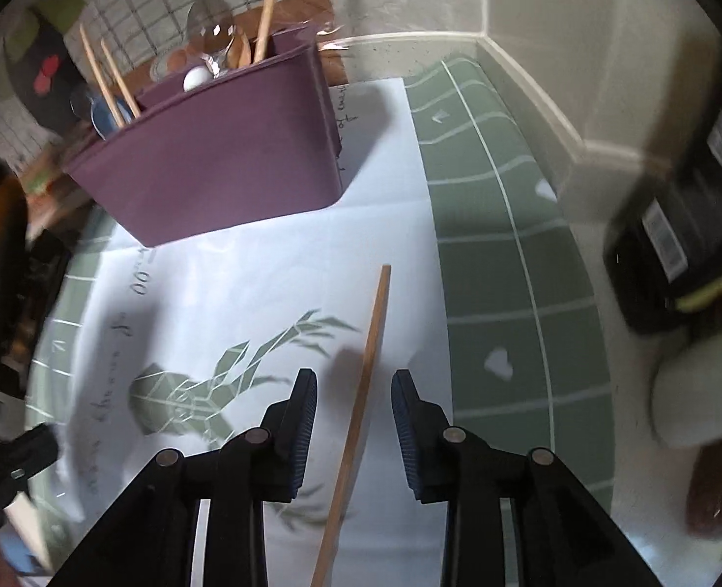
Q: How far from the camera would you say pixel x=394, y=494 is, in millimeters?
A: Approximately 116 millimeters.
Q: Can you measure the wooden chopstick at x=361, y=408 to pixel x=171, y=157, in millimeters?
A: Approximately 174 millimeters.
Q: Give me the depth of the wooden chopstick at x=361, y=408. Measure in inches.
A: Approximately 5.4 inches.
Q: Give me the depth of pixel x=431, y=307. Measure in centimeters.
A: Approximately 15.4 centimeters.
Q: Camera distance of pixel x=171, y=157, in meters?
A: Approximately 0.138 meters.
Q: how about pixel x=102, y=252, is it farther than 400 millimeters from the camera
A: No.
